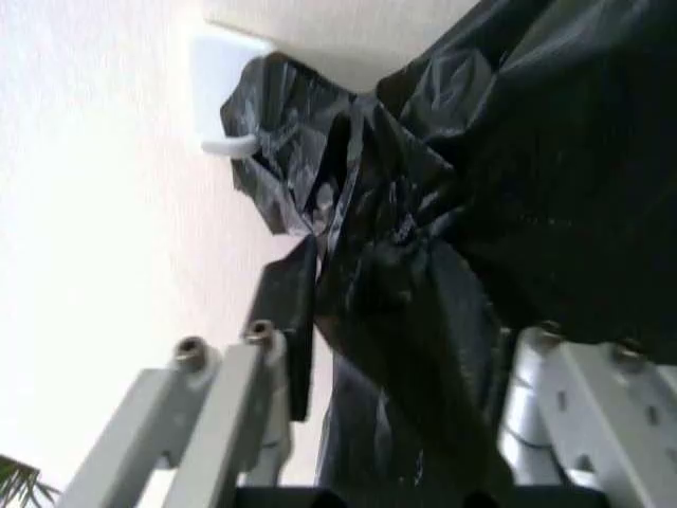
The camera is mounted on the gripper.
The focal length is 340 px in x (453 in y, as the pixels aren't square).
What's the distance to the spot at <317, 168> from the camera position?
I'd say 0.131 m.
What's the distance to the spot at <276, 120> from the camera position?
I'd say 0.140 m.
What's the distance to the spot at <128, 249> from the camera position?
I'd say 0.244 m.
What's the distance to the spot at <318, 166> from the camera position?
I'd say 0.130 m.
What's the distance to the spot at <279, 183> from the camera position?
I'd say 0.144 m.
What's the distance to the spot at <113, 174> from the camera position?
I'd say 0.215 m.
